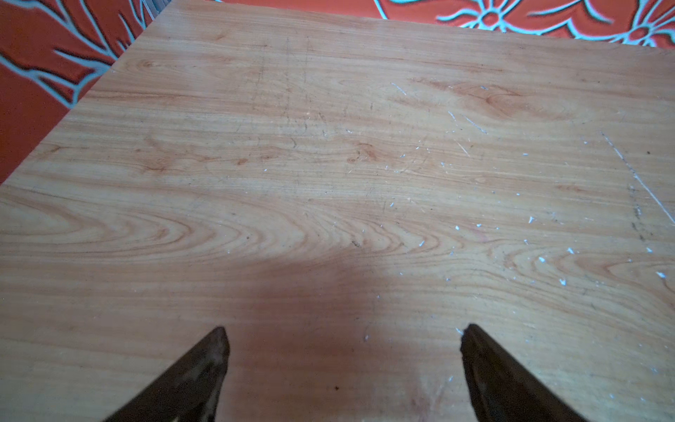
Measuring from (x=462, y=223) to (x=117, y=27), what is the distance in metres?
0.49

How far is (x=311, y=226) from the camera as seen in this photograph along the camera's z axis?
0.605 feet

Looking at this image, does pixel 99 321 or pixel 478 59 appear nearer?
pixel 99 321

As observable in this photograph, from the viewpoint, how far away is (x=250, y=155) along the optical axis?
8.50 inches

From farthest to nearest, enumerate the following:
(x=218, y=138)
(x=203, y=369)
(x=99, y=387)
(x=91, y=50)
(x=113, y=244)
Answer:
(x=91, y=50), (x=218, y=138), (x=113, y=244), (x=99, y=387), (x=203, y=369)

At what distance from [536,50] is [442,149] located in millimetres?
249

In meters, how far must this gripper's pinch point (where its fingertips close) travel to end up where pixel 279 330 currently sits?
0.07

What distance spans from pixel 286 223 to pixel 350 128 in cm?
11.2

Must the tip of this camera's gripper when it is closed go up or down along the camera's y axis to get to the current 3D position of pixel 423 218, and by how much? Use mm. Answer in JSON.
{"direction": "up", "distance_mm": 39}

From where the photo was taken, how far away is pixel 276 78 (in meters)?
0.27

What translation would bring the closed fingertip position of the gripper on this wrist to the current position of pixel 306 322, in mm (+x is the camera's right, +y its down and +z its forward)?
(-23, 21, 58)

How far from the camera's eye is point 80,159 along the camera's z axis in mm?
205

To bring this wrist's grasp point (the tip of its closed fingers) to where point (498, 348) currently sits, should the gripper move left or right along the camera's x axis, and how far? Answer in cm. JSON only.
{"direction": "right", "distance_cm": 5.3}

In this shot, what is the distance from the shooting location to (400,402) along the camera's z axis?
13.4cm

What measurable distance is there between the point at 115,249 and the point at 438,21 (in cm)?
48.0

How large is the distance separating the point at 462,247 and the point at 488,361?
0.11 m

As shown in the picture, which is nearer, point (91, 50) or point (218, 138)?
point (218, 138)

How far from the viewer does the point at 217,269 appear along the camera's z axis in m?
0.17

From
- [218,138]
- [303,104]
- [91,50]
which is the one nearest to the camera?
[218,138]

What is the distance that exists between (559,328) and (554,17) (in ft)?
1.43

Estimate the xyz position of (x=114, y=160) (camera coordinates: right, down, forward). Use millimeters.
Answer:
(-200, -34, 206)

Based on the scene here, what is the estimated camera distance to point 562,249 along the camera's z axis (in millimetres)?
184

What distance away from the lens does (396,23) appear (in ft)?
1.15

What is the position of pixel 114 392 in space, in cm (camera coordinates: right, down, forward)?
(-12.6, 9.8, 13.1)

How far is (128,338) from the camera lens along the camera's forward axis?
0.469 feet

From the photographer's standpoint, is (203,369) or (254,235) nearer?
(203,369)

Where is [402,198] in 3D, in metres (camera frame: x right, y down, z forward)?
(0.050, -0.004, 0.201)
